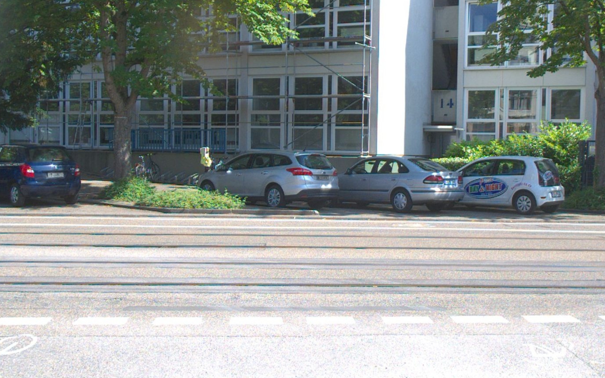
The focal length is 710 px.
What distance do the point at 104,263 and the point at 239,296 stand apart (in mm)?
2693

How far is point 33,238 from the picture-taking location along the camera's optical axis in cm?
1185

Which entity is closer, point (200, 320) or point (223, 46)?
point (200, 320)

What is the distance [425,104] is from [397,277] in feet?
80.4

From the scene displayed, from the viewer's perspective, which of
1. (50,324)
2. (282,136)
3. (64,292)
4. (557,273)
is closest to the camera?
(50,324)

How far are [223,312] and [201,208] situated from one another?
1002cm

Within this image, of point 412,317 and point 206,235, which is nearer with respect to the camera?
point 412,317

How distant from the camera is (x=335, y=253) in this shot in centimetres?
1041

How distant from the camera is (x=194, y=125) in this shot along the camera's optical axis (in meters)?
29.4

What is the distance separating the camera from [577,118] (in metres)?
29.8

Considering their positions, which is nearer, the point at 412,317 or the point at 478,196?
the point at 412,317

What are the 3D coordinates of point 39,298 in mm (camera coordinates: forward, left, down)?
(7327, 2680, 1067)

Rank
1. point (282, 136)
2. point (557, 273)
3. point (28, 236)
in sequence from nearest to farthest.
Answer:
point (557, 273) < point (28, 236) < point (282, 136)

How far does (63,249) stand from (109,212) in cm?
623

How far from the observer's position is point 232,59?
2855cm

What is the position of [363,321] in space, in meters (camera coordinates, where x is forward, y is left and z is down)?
(6.54, -0.56, 1.17)

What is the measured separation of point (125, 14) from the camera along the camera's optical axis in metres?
22.9

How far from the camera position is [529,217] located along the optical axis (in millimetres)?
16936

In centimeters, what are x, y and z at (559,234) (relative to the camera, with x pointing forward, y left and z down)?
(1321, -484, 82)

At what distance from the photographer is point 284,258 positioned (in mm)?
9846

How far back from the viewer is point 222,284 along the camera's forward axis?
8.13 metres

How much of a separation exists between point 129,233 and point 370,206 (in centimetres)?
927

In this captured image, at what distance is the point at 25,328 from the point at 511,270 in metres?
5.94
